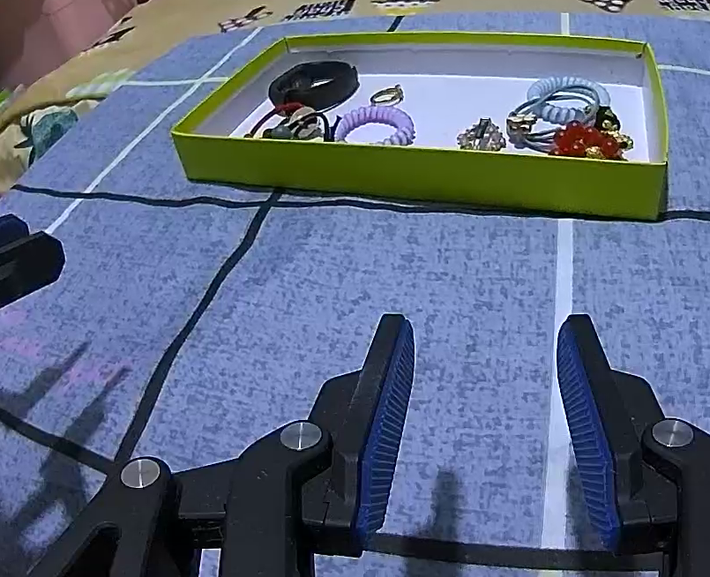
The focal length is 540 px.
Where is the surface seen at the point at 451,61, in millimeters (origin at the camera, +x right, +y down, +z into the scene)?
(65, -161, 358)

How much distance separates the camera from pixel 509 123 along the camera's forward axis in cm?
28.1

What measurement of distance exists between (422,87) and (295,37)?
11.8 centimetres

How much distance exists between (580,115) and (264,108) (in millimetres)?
226

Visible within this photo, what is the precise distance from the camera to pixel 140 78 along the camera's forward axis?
48.7 centimetres

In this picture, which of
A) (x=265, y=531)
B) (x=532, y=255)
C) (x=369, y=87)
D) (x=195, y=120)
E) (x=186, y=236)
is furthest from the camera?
(x=369, y=87)

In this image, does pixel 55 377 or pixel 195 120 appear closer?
pixel 55 377

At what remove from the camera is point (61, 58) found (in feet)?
3.230

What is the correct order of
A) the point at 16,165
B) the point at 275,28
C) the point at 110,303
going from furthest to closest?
the point at 16,165, the point at 275,28, the point at 110,303

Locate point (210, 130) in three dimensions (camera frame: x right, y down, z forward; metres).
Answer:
(-0.100, -0.100, 0.344)

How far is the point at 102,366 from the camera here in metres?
0.234

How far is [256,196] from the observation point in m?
0.303

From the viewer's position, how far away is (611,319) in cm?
19.6

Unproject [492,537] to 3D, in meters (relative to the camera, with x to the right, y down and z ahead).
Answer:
(0.037, 0.078, 0.150)

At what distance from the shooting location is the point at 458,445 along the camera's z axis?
176 millimetres

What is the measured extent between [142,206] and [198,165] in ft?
0.150

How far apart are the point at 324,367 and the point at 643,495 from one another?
6.13 inches

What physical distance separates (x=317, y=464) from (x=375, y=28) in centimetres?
46.2

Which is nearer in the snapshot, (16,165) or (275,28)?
(275,28)

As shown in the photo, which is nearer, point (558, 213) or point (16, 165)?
point (558, 213)

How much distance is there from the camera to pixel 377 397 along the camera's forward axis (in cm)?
9.2

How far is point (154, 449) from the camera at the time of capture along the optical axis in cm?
19.6

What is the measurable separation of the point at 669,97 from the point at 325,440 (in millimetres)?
331
